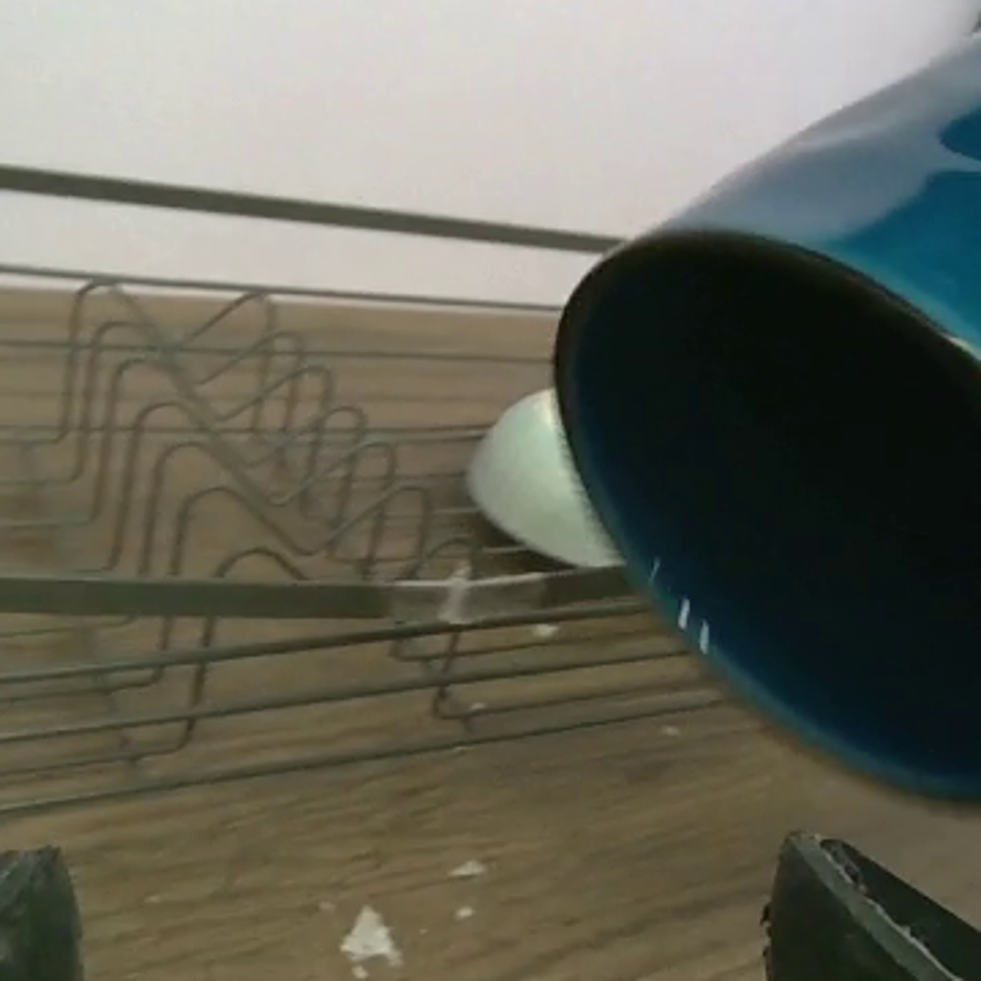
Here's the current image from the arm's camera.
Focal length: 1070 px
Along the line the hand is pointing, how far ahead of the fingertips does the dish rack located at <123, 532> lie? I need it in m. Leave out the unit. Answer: 0.312
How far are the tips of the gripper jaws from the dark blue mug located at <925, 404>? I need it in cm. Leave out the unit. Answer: 11.6
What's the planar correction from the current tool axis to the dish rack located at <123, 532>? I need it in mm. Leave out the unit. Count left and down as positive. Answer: [117, 111]
